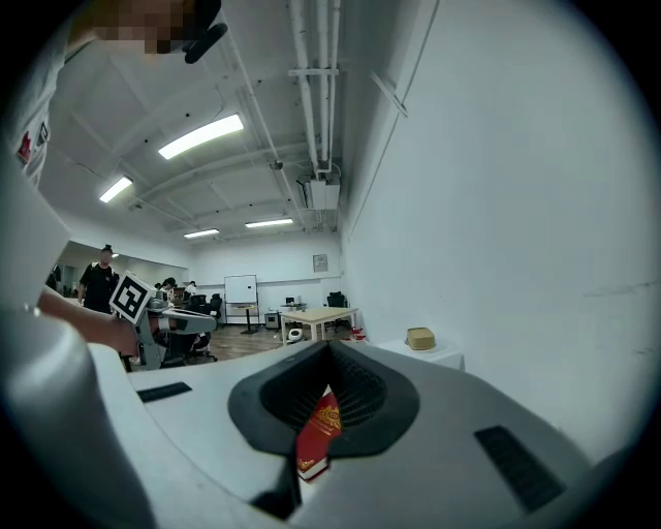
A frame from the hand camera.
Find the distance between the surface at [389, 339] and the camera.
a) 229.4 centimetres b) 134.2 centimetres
b
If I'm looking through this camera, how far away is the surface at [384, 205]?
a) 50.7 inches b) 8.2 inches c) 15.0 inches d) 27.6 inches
a
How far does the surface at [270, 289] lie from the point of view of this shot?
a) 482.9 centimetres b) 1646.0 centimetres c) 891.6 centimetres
a
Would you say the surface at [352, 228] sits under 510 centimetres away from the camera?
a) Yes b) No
a
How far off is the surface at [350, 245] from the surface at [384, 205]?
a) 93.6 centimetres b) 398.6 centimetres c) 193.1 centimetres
c
